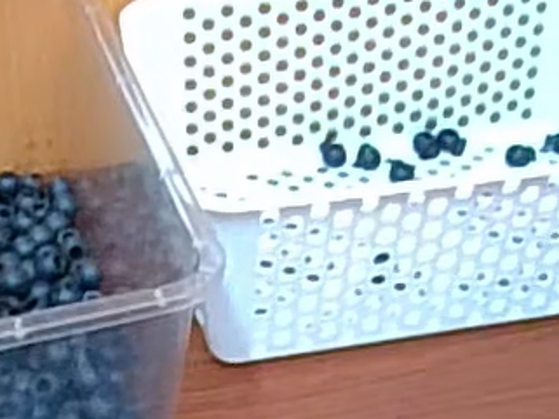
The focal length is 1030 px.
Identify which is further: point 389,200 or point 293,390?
point 293,390

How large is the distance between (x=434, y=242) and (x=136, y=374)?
15.0 cm

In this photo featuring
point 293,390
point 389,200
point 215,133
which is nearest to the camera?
point 389,200

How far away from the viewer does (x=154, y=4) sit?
1.929ft

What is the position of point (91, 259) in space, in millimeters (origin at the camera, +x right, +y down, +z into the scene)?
(-96, 26, 526)

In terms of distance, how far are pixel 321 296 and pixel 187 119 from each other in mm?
185

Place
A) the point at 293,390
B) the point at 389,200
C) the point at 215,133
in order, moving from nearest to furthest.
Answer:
the point at 389,200
the point at 293,390
the point at 215,133

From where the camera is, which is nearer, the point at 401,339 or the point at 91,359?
the point at 91,359

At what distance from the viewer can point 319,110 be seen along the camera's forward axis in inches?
25.58

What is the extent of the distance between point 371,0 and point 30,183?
0.230m

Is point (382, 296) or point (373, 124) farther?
point (373, 124)

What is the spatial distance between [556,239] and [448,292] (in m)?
0.059

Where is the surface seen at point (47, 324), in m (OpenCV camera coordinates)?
(-0.072, 0.036, 0.321)

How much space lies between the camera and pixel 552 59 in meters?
0.668

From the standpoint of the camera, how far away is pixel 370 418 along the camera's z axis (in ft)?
1.625

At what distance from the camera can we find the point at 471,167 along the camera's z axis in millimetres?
658

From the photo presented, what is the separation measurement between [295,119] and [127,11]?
5.08 inches

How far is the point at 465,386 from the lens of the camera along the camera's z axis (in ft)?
1.697

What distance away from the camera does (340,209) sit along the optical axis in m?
0.456

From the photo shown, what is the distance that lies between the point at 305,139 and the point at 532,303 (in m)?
0.188

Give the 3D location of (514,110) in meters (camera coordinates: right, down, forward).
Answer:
(0.155, -0.066, 0.684)

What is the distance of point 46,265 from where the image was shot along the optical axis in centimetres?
52.2

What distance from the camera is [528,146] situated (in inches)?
25.93
